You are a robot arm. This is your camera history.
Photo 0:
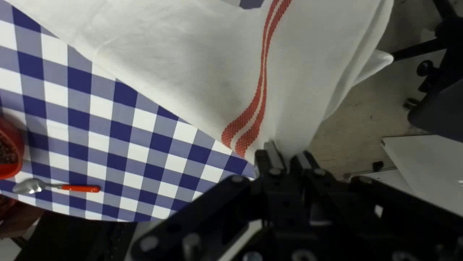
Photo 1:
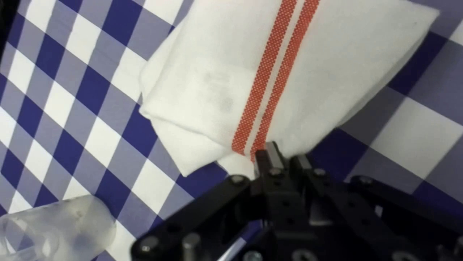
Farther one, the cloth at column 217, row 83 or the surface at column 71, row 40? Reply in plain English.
Probably the surface at column 71, row 40.
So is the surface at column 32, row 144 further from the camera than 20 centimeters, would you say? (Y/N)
Y
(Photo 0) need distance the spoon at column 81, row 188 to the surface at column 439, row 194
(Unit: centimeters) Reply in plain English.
Close to 129.5 centimeters.
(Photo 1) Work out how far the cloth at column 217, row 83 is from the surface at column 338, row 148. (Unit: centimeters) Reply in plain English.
My estimate is 10.8 centimeters.
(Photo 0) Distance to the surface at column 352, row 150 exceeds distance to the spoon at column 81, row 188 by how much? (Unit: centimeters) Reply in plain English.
85.9 centimeters more distance.
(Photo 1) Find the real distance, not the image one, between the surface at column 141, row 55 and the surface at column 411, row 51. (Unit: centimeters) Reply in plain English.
About 23.3 centimeters, straight-line.
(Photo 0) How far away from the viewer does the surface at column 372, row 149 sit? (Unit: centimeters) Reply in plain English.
Estimated at 148.0 centimeters.
